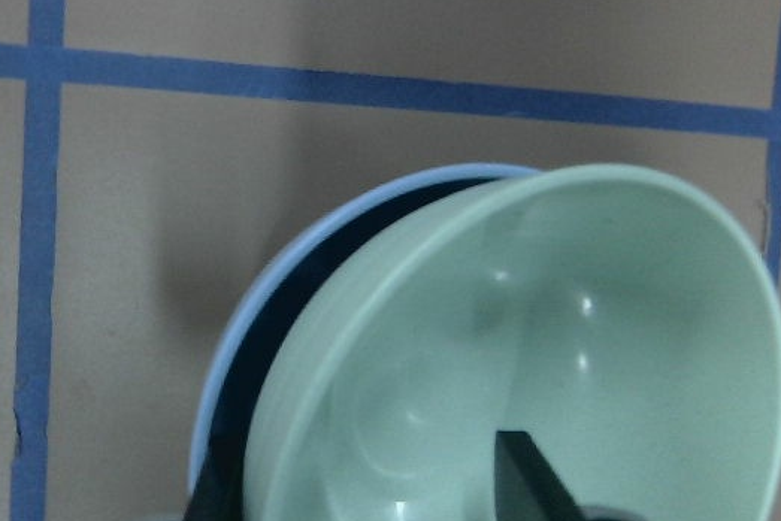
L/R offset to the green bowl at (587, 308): Right: 6 centimetres.
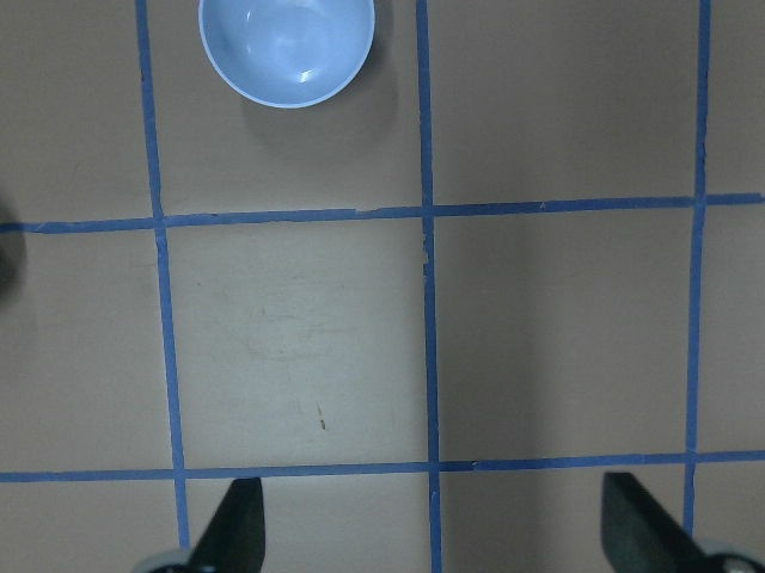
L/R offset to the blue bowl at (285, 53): Left: 10 centimetres.
